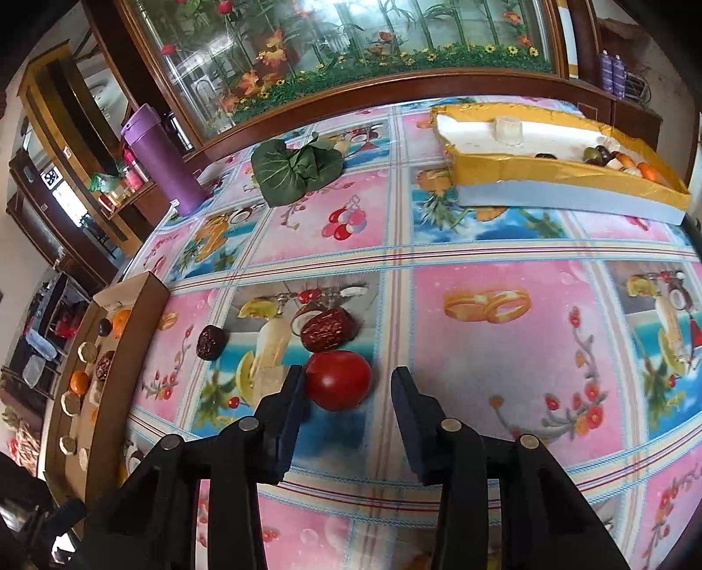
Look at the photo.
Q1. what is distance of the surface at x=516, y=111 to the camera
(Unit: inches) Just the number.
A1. 8.9

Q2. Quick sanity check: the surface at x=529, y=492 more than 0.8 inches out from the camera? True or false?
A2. true

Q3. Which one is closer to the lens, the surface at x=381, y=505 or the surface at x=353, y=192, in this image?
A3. surface at x=381, y=505

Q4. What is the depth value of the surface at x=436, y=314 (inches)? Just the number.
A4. 5.9

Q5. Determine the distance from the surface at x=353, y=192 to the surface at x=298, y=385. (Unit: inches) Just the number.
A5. 8.1

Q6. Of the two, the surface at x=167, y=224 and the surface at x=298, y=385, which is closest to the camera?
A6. surface at x=298, y=385

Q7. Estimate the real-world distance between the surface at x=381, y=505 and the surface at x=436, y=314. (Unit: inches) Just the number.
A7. 4.2

